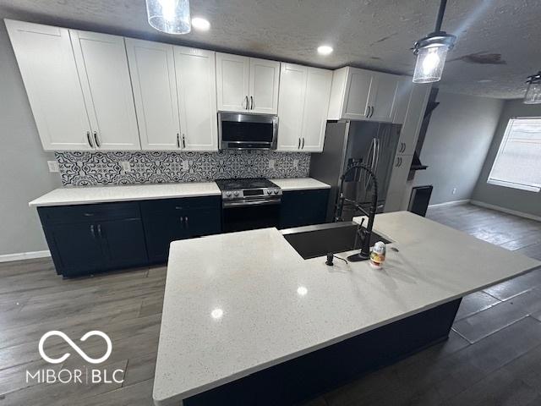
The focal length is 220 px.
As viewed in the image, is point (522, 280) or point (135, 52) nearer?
point (135, 52)

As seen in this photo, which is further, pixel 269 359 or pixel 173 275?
pixel 173 275

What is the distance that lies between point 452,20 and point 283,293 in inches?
86.0

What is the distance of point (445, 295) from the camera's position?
3.54ft

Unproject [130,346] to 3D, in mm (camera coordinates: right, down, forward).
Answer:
(-1073, 1099, 1698)

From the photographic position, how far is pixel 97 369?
1540mm

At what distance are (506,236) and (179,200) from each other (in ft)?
17.8

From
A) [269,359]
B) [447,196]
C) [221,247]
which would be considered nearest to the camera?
[269,359]

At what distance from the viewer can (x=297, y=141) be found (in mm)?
3107

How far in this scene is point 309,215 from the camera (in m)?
3.18

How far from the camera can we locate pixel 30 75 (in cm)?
197

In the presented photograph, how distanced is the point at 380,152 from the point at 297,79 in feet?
4.81

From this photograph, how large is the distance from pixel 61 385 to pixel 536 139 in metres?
8.00

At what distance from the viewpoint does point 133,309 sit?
2018 millimetres

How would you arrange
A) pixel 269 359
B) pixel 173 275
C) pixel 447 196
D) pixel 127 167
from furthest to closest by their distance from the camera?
1. pixel 447 196
2. pixel 127 167
3. pixel 173 275
4. pixel 269 359

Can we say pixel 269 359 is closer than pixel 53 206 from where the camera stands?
Yes

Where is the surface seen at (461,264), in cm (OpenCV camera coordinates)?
(117, 37, 135)

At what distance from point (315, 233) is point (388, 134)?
2.14 m

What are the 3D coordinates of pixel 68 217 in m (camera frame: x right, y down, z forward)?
(-1.96, 0.14, 2.14)

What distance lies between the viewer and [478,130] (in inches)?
197

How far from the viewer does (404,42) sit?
6.63ft

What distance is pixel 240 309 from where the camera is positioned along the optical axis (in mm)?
939

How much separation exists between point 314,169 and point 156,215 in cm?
234
